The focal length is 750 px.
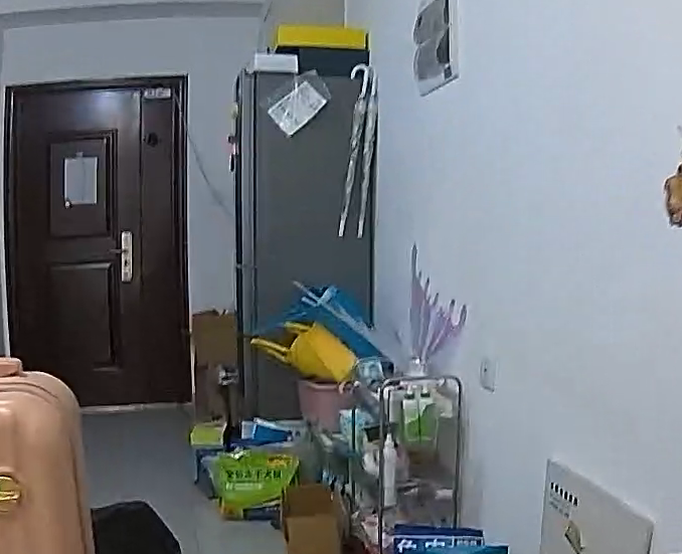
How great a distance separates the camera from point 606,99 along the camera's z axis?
1427 millimetres

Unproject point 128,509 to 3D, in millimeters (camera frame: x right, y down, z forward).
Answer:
(-353, 371, 1160)

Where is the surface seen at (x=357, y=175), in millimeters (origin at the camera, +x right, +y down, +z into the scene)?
(68, -430, 3164)

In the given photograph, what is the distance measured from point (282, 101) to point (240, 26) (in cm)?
187.6

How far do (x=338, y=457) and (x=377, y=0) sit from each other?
190.2cm

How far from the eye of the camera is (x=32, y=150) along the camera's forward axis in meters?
4.492

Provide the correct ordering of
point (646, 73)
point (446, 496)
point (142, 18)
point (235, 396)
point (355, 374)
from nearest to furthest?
point (646, 73) < point (446, 496) < point (355, 374) < point (235, 396) < point (142, 18)

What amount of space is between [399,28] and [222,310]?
244.2 cm

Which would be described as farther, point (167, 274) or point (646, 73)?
point (167, 274)

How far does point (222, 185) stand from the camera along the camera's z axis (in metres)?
4.732

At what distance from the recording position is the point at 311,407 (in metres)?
2.904

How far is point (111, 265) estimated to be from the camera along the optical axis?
4630 mm

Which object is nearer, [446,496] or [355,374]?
[446,496]

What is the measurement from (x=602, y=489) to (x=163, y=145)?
387.5cm

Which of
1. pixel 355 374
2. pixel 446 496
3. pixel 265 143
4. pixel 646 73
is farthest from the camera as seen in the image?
pixel 265 143

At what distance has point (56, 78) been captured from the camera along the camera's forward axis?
447.8cm

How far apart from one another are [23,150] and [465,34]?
10.891 ft

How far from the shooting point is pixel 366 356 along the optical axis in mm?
2617

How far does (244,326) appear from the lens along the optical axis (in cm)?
316.8

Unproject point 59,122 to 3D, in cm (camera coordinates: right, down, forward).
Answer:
(-177.1, -104.1, 452.2)

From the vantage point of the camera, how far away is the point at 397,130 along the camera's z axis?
284.9 centimetres

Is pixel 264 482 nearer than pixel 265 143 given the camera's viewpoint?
Yes

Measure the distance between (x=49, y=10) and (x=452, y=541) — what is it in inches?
156.05
